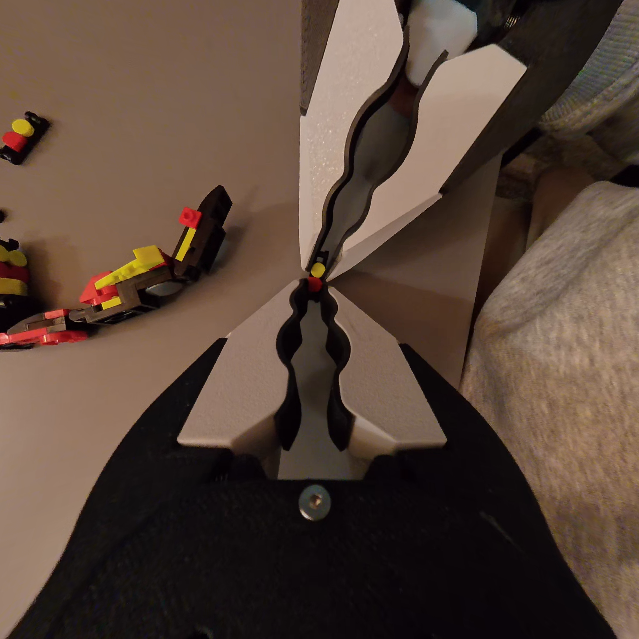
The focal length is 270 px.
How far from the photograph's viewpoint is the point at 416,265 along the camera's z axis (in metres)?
0.164

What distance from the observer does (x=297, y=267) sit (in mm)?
154

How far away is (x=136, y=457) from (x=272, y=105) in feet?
0.628

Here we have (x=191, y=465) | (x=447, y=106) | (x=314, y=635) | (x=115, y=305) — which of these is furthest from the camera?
(x=115, y=305)

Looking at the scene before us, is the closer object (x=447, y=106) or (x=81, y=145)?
(x=447, y=106)

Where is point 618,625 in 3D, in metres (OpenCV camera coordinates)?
(0.102, 0.104, 0.091)

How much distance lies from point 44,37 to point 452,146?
0.227 meters

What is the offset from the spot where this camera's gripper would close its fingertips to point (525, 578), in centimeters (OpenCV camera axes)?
(3.2, 5.5, -11.1)

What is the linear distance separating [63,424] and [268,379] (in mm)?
122

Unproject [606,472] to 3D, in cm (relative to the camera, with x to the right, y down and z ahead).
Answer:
(11.5, 6.1, 10.7)

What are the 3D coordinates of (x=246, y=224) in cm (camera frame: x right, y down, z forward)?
(-4.2, -5.4, 15.2)

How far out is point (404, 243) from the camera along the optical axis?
0.165 m

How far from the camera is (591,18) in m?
0.077

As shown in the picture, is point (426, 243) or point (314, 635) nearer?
point (314, 635)

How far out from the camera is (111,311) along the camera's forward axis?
11.7cm

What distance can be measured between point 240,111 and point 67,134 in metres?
0.093

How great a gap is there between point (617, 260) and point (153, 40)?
0.263m

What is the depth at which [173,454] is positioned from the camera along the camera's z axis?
0.062 meters

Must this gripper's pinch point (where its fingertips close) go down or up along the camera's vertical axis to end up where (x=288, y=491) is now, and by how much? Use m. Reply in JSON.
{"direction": "down", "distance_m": 0.047}

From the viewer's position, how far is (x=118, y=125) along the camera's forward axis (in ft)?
0.487

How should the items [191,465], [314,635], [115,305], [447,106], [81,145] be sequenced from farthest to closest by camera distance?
[81,145], [115,305], [447,106], [191,465], [314,635]

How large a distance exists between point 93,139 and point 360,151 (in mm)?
150

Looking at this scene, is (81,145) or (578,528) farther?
(81,145)

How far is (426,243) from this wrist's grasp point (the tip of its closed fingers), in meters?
0.076

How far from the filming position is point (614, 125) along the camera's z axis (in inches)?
7.23

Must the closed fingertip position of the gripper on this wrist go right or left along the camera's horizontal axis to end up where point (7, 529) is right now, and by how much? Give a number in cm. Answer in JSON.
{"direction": "left", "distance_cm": 14.0}

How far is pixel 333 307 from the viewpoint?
12.2 centimetres
